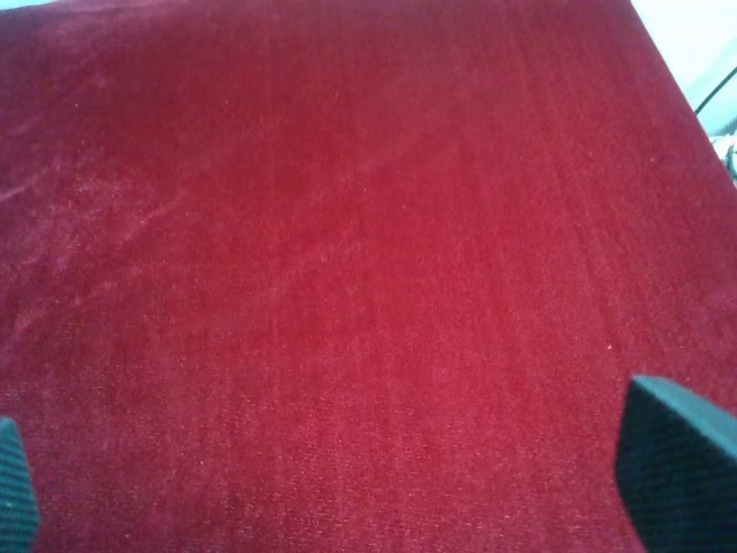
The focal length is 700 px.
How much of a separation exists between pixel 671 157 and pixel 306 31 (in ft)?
0.97

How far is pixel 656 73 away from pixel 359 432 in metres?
0.36

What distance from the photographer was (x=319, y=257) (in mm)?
446

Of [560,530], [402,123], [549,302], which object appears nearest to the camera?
[560,530]

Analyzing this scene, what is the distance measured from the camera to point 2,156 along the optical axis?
1.618ft

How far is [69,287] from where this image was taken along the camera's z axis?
433 millimetres

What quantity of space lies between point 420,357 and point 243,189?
17.2 cm

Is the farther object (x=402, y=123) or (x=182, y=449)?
(x=402, y=123)

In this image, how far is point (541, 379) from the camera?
0.40m

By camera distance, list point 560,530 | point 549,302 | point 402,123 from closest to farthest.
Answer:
1. point 560,530
2. point 549,302
3. point 402,123

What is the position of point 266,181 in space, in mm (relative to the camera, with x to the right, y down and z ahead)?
(-74, -74, 481)

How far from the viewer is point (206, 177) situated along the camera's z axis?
48.2cm

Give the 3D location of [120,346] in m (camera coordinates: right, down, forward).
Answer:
(-0.147, 0.032, 0.410)

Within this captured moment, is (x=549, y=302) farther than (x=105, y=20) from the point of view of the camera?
No

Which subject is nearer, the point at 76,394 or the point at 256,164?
the point at 76,394

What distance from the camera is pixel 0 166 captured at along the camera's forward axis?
487 mm

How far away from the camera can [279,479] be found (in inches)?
14.42

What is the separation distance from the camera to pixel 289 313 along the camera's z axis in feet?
1.39

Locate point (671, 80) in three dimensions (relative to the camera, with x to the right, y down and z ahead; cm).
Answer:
(22.3, -15.8, 53.6)

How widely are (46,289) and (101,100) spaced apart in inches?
6.61

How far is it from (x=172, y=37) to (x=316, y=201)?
21.0 centimetres

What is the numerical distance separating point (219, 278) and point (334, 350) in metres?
0.09

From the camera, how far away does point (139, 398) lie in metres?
0.39
